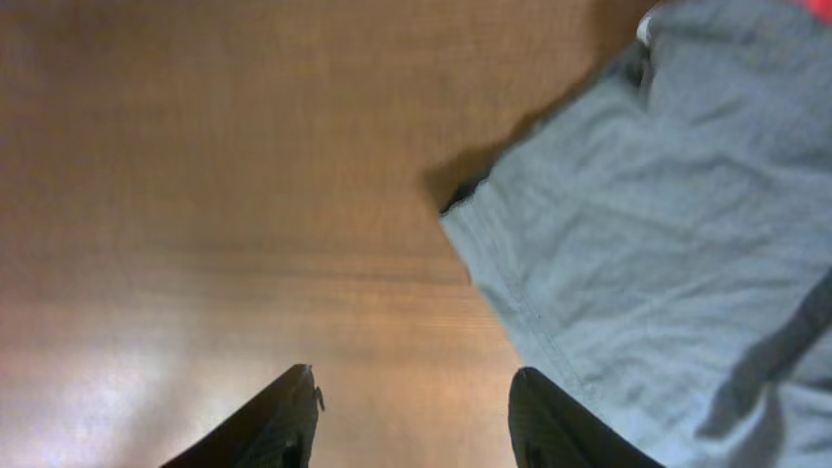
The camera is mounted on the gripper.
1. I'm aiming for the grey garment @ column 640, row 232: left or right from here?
right
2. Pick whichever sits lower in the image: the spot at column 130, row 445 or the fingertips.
The spot at column 130, row 445.
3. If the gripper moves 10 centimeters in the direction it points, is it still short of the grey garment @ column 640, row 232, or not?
Yep.
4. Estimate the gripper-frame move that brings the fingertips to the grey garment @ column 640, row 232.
15.9 centimeters right, 5.1 centimeters down, 19.8 centimeters forward.
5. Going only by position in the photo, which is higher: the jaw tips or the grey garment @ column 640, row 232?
The grey garment @ column 640, row 232.
